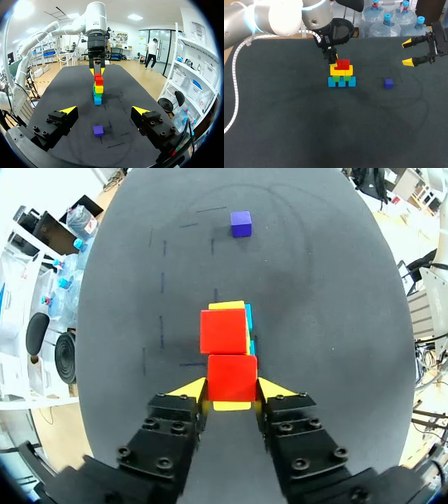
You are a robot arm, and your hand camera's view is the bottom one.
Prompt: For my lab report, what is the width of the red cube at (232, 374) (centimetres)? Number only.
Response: 3.0

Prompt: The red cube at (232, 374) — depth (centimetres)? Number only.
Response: 10.1

